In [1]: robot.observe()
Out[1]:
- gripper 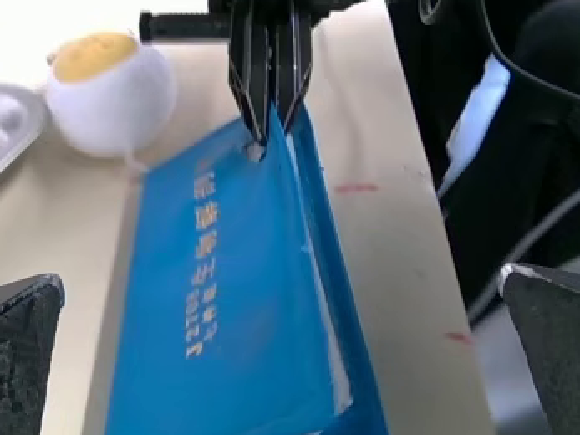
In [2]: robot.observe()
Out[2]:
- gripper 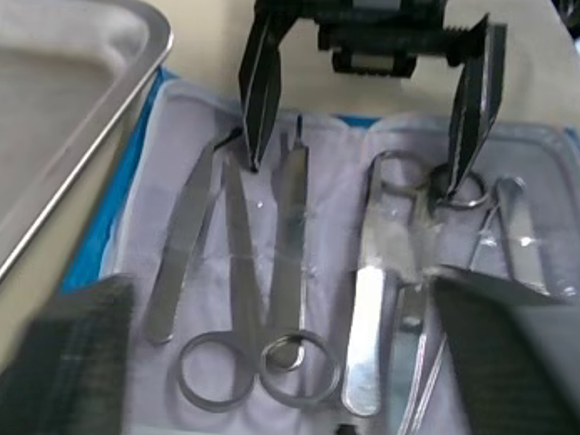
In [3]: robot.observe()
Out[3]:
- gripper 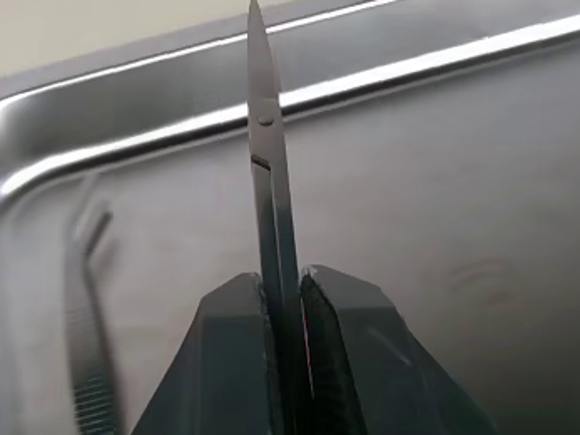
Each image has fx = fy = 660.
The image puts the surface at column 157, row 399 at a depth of 3 inches.
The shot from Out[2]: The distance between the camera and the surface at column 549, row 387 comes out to 3 inches.
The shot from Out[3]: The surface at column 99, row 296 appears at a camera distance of 7 inches.
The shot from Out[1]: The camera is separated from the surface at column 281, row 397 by 7 inches.
